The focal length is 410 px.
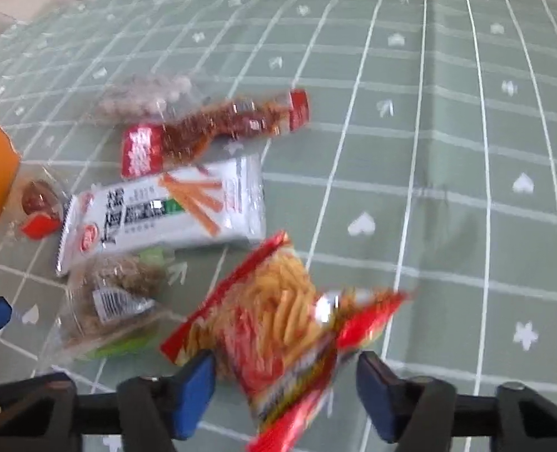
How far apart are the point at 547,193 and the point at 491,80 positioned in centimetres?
11.2

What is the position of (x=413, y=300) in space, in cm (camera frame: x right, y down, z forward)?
(6.7, 3.6, 19.6)

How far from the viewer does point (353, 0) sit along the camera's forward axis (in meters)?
0.379

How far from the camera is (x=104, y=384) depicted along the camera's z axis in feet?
0.647

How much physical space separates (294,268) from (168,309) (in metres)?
0.097

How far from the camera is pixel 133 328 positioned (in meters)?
0.188

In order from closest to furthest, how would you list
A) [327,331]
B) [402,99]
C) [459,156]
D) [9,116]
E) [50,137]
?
[327,331], [459,156], [402,99], [50,137], [9,116]

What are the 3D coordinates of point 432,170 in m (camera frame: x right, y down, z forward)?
(0.092, -0.035, 0.237)

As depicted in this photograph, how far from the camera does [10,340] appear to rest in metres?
0.224

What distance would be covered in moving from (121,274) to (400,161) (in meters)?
0.173

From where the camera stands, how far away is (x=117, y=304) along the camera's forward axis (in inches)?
7.38

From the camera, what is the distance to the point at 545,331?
0.563 ft

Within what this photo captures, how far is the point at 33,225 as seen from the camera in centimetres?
24.4

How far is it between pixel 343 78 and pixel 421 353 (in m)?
0.210

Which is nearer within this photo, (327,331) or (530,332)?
(327,331)

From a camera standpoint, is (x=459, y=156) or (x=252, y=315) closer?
(x=252, y=315)

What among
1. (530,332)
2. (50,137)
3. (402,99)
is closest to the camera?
(530,332)

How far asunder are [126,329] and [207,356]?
0.266ft

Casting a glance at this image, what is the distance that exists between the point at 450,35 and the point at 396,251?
0.232 m

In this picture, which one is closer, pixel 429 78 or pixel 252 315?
pixel 252 315

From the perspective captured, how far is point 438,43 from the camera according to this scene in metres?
0.314

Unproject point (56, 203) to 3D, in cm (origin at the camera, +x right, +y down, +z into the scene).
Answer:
(-15.1, -1.8, 25.7)

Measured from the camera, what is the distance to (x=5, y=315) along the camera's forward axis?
176 millimetres
